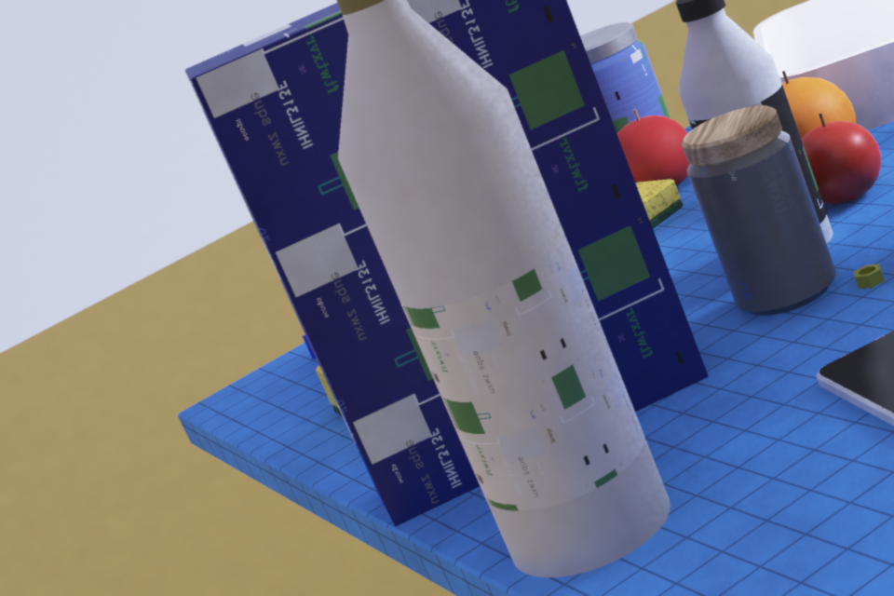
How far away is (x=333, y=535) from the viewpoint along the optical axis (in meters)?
2.954

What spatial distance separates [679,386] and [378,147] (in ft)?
0.987

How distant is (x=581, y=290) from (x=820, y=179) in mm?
394

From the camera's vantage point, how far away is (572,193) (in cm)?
91.7

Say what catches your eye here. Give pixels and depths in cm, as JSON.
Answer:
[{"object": "jar", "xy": [758, 210], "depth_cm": 97.9}, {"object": "bottle", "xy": [494, 295], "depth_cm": 75.7}]

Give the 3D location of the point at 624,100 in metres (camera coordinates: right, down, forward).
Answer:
(0.151, -0.169, 1.373)

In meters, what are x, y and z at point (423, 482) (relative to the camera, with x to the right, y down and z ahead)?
(-0.014, 0.108, 0.936)

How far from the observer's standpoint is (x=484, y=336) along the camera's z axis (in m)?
0.763

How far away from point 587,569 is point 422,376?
172mm

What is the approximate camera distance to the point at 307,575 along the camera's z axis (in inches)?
111.81

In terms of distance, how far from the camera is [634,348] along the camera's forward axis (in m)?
0.946

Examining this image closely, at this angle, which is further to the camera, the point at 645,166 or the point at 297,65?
the point at 645,166

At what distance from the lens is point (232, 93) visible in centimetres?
86.3

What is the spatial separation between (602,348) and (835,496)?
0.435 ft

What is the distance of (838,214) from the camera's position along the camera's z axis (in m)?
1.129

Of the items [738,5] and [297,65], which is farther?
[738,5]

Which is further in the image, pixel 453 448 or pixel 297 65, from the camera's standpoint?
pixel 453 448

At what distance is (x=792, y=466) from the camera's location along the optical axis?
32.28 inches
